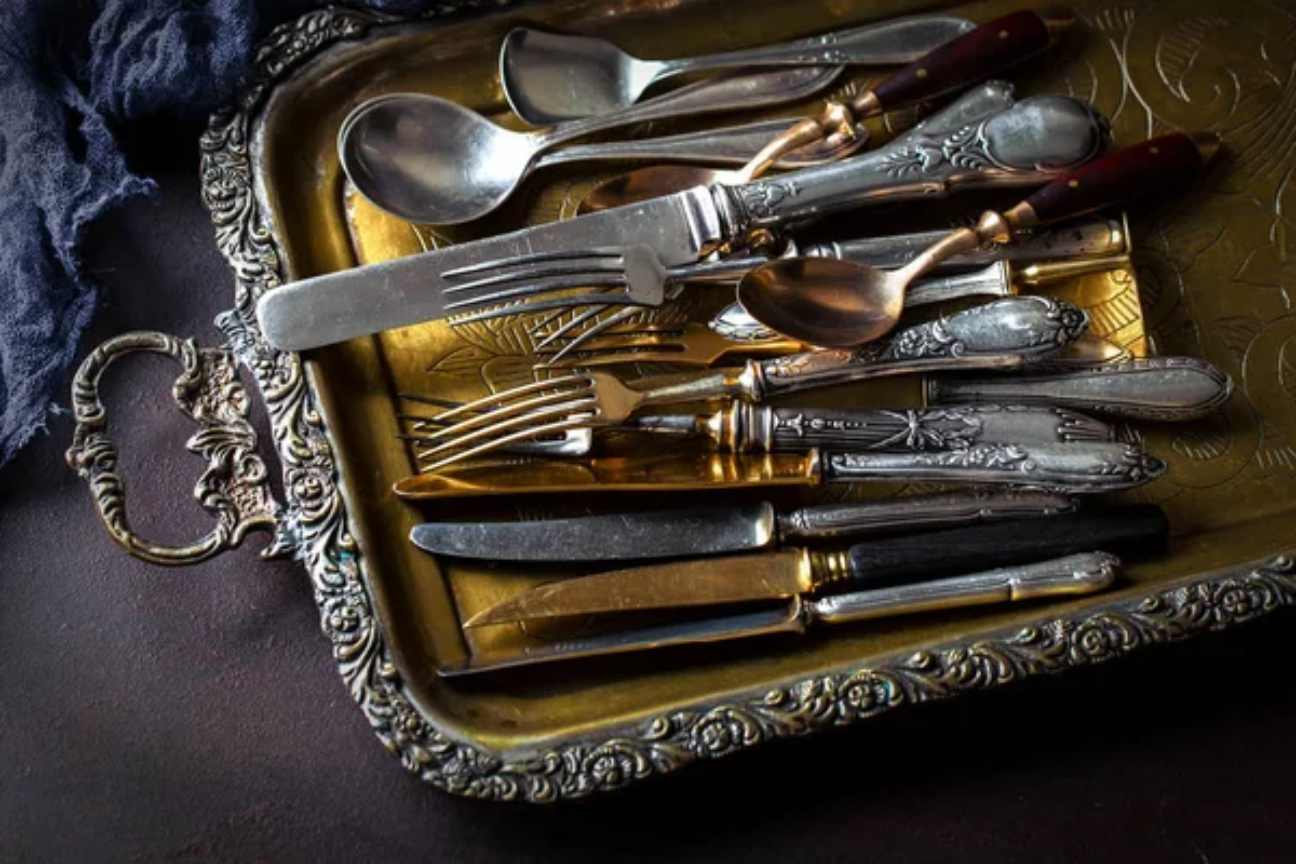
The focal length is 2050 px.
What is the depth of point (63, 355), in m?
0.60
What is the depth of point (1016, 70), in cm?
62.1
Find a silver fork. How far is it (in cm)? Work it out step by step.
Pixel: (659, 286)
Opposite edges: (446, 292), (1126, 240)
Size in pixels = √((1126 − 446)² + (292 − 240)²) = 682 px
Actual size ≈ 19.0 cm
Depth = focal length × actual size / size in pixels = 2050 × 19.0 / 682 = 57.1 cm
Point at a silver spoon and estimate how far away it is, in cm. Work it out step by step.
Pixel: (497, 158)
Opposite edges: (346, 171), (839, 72)
Size in pixels = √((839 − 346)² + (171 − 72)²) = 503 px
Actual size ≈ 14.7 cm
Depth = focal length × actual size / size in pixels = 2050 × 14.7 / 503 = 59.9 cm
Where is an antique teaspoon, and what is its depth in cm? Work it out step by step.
Pixel: (878, 100)
Opposite edges: (584, 212), (1072, 18)
Size in pixels = √((1072 − 584)² + (212 − 18)²) = 525 px
Actual size ≈ 15.4 cm
Depth = focal length × actual size / size in pixels = 2050 × 15.4 / 525 = 60.1 cm
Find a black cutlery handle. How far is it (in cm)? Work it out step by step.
Pixel: (1007, 547)
Opposite edges: (847, 569), (1167, 521)
Size in pixels = √((1167 − 847)² + (569 − 521)²) = 324 px
Actual size ≈ 8.8 cm
Depth = focal length × actual size / size in pixels = 2050 × 8.8 / 324 = 55.7 cm
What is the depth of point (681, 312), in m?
0.59
